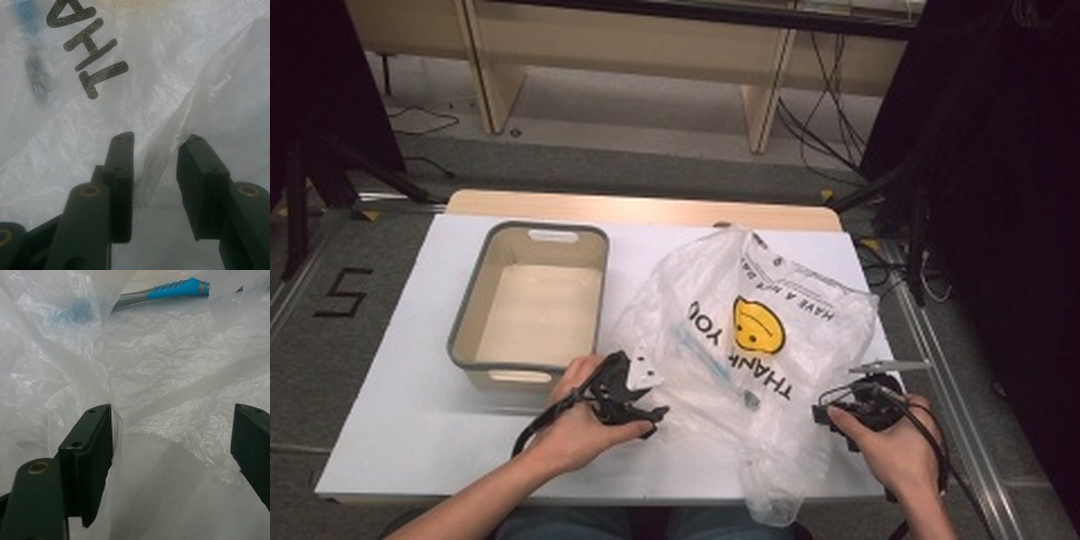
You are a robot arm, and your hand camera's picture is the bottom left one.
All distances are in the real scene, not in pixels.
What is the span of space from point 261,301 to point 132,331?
0.097 meters

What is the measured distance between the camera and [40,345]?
184mm

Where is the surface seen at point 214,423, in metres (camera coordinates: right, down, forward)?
(0.046, 0.011, 0.138)

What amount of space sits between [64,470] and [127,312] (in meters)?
0.147

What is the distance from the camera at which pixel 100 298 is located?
0.194 m

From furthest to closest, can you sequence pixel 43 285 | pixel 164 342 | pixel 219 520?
pixel 43 285
pixel 164 342
pixel 219 520

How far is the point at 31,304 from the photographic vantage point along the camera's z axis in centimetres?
20.3

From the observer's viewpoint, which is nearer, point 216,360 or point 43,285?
point 216,360

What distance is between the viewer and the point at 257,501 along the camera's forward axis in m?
0.117

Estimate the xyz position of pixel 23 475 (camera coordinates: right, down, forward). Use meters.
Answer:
(-0.029, 0.018, 0.065)

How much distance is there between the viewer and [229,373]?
0.150m

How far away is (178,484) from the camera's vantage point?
0.128 m

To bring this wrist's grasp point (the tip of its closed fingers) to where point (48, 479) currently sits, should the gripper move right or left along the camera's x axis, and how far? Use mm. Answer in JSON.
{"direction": "left", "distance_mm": 40}

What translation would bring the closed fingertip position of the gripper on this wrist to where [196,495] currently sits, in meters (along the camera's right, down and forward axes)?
(0.014, 0.039, 0.011)

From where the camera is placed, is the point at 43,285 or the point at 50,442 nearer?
the point at 50,442

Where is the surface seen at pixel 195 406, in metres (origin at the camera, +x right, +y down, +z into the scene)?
(0.036, 0.001, 0.145)

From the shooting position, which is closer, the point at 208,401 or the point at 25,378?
the point at 208,401

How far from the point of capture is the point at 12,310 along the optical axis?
203mm

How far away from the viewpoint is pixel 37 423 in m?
0.152

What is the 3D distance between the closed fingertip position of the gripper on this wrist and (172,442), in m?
0.029

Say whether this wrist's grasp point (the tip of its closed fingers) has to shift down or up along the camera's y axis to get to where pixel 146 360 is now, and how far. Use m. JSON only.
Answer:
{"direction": "up", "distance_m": 0.038}

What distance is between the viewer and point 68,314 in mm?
194

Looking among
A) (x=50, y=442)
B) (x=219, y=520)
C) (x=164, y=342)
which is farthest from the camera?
(x=164, y=342)

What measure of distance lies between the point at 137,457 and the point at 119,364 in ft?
0.212

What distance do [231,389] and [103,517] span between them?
102 mm

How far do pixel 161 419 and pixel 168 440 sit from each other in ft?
0.045

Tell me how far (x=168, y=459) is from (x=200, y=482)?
0.069ft
